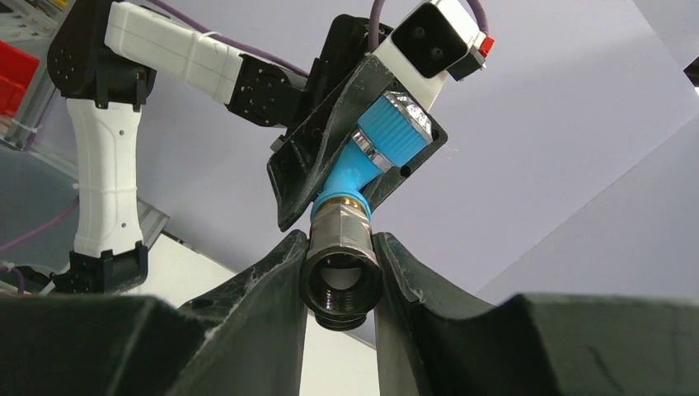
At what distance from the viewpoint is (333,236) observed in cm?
11.9

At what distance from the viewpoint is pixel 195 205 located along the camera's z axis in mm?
764

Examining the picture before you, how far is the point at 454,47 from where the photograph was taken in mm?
224

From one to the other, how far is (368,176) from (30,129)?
72.6cm

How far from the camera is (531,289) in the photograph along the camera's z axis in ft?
2.71

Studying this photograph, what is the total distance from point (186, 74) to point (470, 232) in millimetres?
706

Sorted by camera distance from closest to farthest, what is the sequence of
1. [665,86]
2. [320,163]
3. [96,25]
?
[320,163]
[96,25]
[665,86]

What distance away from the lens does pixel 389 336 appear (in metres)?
0.10

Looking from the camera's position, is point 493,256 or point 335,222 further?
point 493,256

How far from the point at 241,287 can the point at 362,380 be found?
86.5 centimetres

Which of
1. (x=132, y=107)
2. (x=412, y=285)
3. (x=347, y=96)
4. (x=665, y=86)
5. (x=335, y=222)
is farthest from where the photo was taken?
(x=665, y=86)

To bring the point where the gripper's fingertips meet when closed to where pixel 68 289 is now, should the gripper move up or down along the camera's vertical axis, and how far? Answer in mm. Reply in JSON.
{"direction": "down", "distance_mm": 105}

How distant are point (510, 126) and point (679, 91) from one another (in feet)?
1.16

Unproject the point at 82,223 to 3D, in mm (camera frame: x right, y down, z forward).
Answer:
(-337, 35, 448)

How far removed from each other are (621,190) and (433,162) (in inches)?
17.16

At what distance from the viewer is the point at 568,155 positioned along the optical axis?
30.47 inches

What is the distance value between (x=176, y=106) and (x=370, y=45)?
20.15 inches

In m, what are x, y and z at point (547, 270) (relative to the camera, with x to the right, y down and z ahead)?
(0.469, 0.172, 0.824)

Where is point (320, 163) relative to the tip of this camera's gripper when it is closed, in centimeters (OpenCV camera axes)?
(-1.2, -3.6, 4.5)

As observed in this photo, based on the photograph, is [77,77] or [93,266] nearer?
[77,77]

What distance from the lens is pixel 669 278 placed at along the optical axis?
62.8cm

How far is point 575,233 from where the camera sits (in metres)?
0.82

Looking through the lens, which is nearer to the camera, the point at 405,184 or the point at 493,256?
the point at 405,184

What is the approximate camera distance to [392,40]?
23.2 centimetres

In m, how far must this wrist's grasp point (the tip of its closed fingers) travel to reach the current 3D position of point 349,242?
0.04

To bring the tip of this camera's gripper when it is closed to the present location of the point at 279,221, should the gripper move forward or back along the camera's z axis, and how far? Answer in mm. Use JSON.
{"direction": "forward", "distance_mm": 32}

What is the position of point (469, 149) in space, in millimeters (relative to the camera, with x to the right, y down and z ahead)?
(259, -98, 750)
